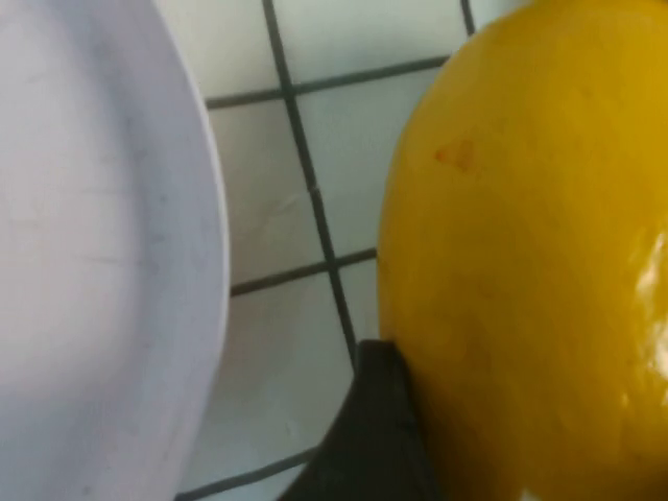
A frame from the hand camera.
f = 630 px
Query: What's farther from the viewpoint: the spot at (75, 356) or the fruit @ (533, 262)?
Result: The spot at (75, 356).
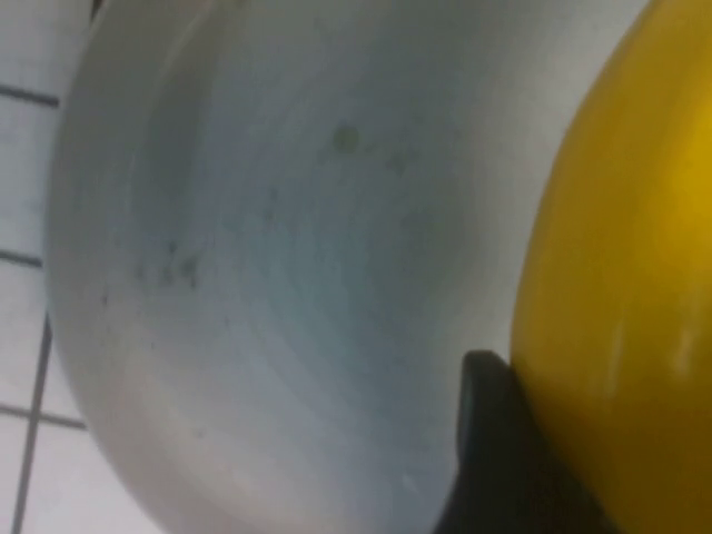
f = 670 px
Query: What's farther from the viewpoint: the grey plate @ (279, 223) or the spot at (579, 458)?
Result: The grey plate @ (279, 223).
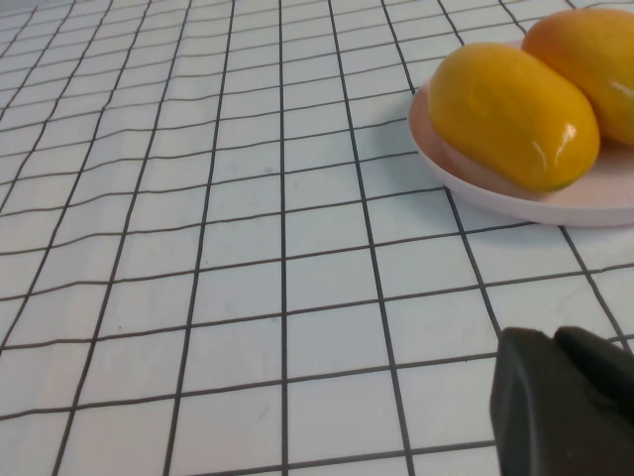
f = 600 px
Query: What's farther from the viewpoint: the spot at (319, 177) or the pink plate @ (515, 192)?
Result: The spot at (319, 177).
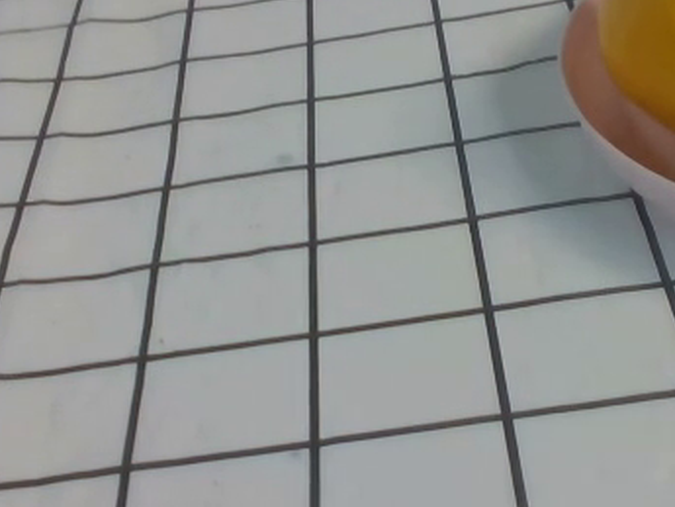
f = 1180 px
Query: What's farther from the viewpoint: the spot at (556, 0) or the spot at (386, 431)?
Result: The spot at (556, 0).
